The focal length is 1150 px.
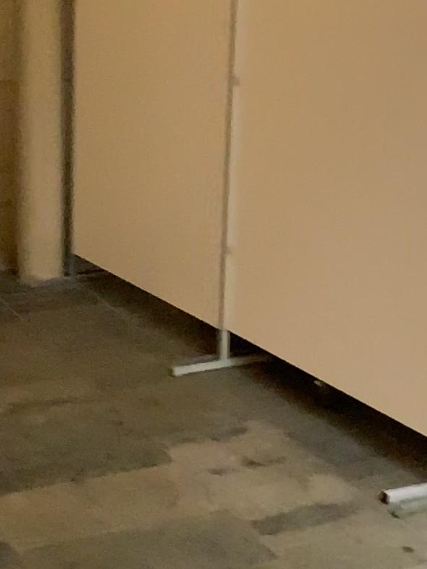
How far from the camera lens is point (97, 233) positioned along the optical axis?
490 cm

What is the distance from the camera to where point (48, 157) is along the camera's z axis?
16.0ft

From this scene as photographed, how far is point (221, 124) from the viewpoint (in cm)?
402

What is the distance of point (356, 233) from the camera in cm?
349

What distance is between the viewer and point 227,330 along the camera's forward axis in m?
4.20

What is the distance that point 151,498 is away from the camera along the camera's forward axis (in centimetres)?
322

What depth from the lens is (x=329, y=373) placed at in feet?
12.1

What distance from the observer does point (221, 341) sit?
14.3 feet

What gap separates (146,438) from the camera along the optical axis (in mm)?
3611
